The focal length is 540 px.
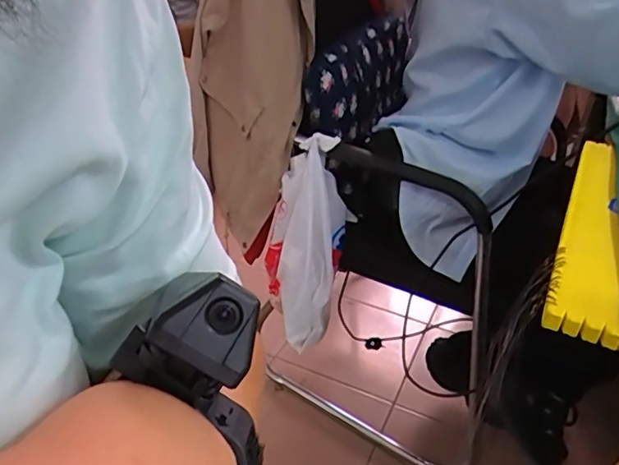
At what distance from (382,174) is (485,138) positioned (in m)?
0.205

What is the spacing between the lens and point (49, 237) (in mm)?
181

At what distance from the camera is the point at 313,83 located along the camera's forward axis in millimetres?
1050

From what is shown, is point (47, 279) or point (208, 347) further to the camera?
point (47, 279)

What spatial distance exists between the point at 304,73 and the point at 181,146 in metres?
0.872

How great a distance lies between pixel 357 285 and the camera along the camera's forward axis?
70.42 inches

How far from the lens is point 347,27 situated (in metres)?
1.156

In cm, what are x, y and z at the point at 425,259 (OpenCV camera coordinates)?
(21.6, 5.0, 100.2)

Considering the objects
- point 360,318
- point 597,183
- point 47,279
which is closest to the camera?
point 47,279

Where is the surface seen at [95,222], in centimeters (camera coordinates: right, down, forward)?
(-7.8, -0.4, 19.6)

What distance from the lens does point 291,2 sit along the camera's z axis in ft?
3.231

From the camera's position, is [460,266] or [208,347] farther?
[460,266]

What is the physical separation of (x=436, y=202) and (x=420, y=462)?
58.3cm

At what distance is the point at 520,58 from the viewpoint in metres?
0.978

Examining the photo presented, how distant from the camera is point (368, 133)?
3.589ft

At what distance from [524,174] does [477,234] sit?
6.75 inches

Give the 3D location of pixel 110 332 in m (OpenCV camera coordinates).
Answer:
(-0.087, 0.044, 0.236)

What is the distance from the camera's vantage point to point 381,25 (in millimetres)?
1274

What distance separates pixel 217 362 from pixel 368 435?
113.2 cm

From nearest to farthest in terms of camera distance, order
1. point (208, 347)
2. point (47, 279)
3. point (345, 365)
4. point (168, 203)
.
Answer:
point (208, 347) < point (47, 279) < point (168, 203) < point (345, 365)

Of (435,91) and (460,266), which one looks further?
(435,91)

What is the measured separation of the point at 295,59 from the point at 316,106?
0.321ft

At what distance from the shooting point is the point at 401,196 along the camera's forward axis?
1004 mm
